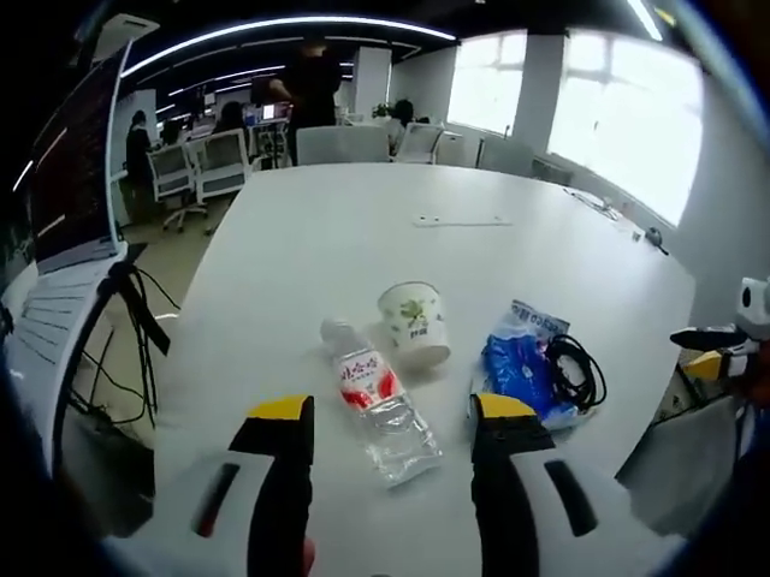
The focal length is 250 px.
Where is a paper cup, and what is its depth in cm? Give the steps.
Location: (415, 322)
Opposite edges: (384, 332), (444, 320)
Size in the image = sqrt((444 - 384)^2 + (332 - 320)^2) = 61 px
True size: about 6.6 cm
Depth = focal length * true size / size in the image = 250 * 6.6 / 61 = 27.0 cm
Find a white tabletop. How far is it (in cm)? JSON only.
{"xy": [326, 241], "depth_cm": 46.1}
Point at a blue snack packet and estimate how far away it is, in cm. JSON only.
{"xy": [520, 367], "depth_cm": 25.3}
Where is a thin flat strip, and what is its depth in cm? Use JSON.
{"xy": [461, 222], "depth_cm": 58.2}
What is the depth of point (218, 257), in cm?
39.1
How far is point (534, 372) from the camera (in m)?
0.248
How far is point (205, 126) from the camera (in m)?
2.038
